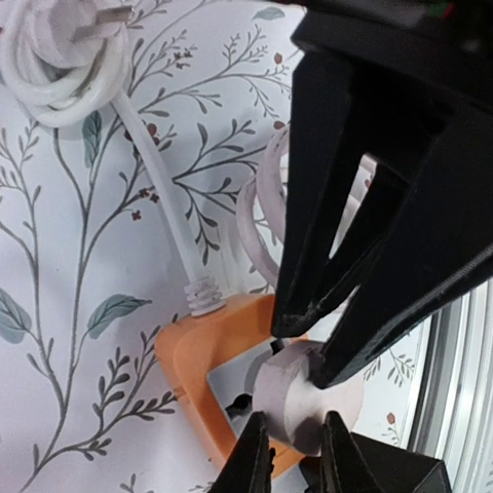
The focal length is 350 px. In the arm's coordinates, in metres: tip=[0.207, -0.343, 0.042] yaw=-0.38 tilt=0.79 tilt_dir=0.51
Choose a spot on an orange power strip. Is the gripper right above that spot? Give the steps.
Orange power strip: at (190, 362)
Spot straight below the gripper: (298, 422)
Offset right in the image ~ -0.026 m
Offset up in the image ~ 0.016 m
Image right, in the arm's axes = (cos(yaw), sin(yaw)) = (cos(-0.38), sin(-0.38)) = (0.929, -0.371)
Image up, in the arm's axes = (-sin(yaw), cos(yaw)) = (0.371, 0.929)
Move = offset right * image right + offset up * image up = -0.026 * (0.929, -0.371) + 0.016 * (0.371, 0.929) = (-0.018, 0.025) m
Goal = tip + move = (0.207, -0.343) + (-0.018, 0.025) = (0.189, -0.318) m
Distance to move = sqrt((-0.018)**2 + 0.025**2) = 0.031 m
Lined up (within 0.02 m)? 0.031 >= 0.02, so no
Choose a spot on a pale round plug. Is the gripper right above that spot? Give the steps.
Pale round plug: at (302, 399)
Spot straight below the gripper: (298, 422)
Offset right in the image ~ -0.002 m
Offset up in the image ~ 0.009 m
Image right, in the arm's axes = (cos(yaw), sin(yaw)) = (cos(-0.38), sin(-0.38)) = (0.929, -0.371)
Image up, in the arm's axes = (-sin(yaw), cos(yaw)) = (0.371, 0.929)
Move = offset right * image right + offset up * image up = -0.002 * (0.929, -0.371) + 0.009 * (0.371, 0.929) = (0.001, 0.009) m
Goal = tip + move = (0.207, -0.343) + (0.001, 0.009) = (0.208, -0.334) m
Distance to move = sqrt(0.001**2 + 0.009**2) = 0.009 m
Lined up (within 0.02 m)? 0.009 < 0.02, so yes
